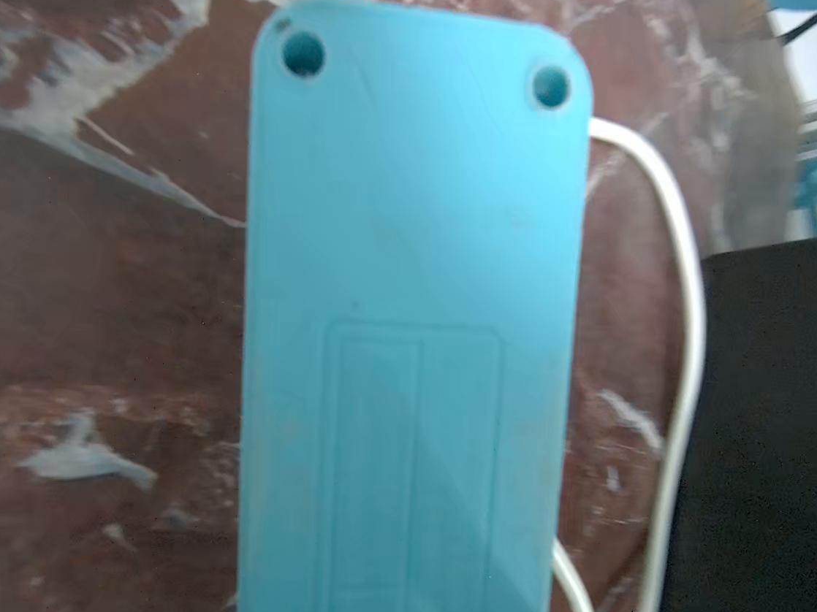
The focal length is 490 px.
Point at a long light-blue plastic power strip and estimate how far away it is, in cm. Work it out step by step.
Location: (413, 232)
Endpoints: (243, 409), (565, 420)
Size in the image = √((565 - 243)² + (420 - 409)²) = 322 px
Physical size ≈ 4.8 cm
Distance = focal length × physical size / size in the image = 490 × 4.8 / 322 = 7.3 cm
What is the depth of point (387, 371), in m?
0.071
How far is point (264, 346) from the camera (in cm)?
6.9
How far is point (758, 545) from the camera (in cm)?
24.7
